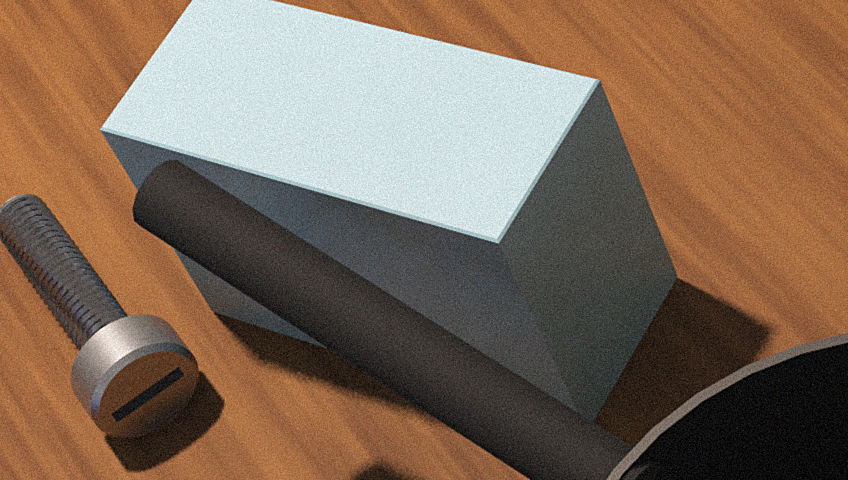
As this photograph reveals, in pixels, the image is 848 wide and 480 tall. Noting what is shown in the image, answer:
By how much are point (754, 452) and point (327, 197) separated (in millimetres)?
149

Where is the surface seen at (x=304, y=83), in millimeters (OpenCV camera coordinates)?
(-36, -47, 837)

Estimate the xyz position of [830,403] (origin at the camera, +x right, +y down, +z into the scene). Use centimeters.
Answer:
(10.8, 4.3, 74.2)

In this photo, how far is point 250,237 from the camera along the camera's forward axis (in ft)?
2.549

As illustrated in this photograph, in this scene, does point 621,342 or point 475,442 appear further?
point 621,342

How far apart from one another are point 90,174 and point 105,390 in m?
0.129

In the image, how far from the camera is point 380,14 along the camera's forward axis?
986mm

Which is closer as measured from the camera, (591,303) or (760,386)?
(760,386)

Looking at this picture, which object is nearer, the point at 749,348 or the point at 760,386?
the point at 760,386

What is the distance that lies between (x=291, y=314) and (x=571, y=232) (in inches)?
3.61

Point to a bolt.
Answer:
[115, 347]

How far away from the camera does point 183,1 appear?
102.1cm

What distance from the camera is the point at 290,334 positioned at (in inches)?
35.66

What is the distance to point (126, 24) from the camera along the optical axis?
1.023 metres

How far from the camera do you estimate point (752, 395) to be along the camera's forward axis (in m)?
0.732

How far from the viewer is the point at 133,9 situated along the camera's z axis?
102.7 cm

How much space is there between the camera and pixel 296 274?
76.8cm

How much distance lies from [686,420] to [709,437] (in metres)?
0.013
